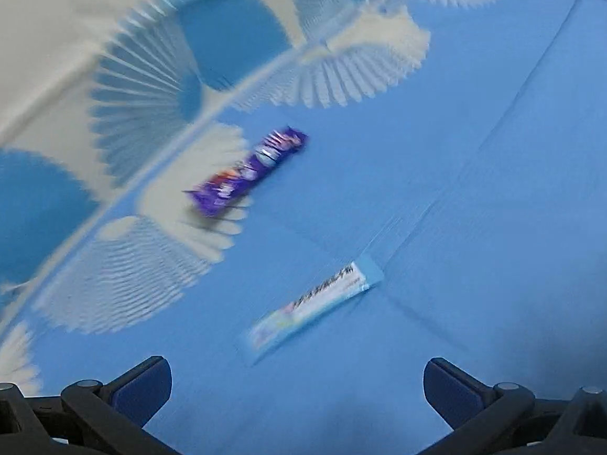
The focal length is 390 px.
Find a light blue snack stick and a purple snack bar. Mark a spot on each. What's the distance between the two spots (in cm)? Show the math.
Light blue snack stick: pixel (316, 304), depth ≈ 24.7 cm
Purple snack bar: pixel (249, 171), depth ≈ 31.6 cm
Offset across the image ≈ 11.5 cm
Depth offset = 31.6 − 24.7 = 6.9 cm
Total distance = √(offset across the image² + depth offset²) = √(11.5² + 6.9²) = 13.4 cm
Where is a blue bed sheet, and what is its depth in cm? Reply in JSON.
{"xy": [520, 178], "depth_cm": 25.1}
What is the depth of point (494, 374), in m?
0.193
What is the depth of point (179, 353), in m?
0.256
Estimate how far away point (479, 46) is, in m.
0.348
